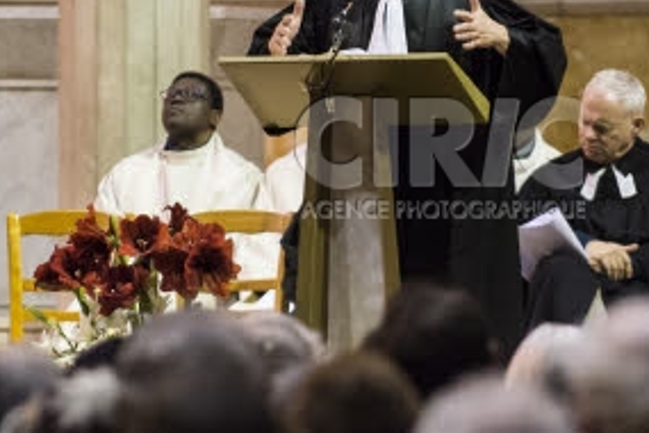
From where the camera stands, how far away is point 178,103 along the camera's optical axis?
838 inches

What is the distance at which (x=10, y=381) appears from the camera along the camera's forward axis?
9.32 meters

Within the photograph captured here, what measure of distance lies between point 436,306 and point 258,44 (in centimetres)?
565

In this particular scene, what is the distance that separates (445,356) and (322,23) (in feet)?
20.6

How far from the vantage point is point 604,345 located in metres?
7.67

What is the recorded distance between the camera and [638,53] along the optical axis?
84.8ft

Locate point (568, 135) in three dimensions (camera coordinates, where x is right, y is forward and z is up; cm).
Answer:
(123, 2488, 41)

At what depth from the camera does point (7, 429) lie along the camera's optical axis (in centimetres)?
873

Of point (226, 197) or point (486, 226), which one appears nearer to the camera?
point (486, 226)

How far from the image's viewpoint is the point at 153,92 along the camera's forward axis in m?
22.0

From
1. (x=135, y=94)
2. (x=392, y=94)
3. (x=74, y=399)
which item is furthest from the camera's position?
(x=135, y=94)

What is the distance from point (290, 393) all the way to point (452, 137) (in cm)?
661

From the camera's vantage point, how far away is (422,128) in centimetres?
1524

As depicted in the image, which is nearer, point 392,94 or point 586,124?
point 392,94

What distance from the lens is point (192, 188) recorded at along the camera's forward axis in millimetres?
21207

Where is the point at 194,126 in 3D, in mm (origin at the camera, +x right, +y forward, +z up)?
(-561, 21297, 389)

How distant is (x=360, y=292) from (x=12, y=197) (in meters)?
12.7

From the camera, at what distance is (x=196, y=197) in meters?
21.2

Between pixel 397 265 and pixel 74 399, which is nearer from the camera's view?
pixel 74 399

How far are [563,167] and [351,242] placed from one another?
464 centimetres

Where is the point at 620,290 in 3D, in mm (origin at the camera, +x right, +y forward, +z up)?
(1080, 17937, -270)

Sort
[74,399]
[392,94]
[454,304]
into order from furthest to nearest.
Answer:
[392,94] > [454,304] > [74,399]

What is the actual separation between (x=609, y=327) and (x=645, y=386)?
0.88 feet
